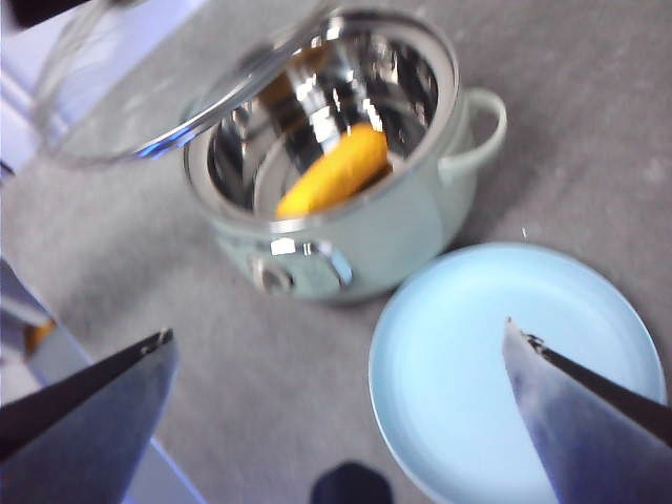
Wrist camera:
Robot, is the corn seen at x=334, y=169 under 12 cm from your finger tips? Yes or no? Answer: no
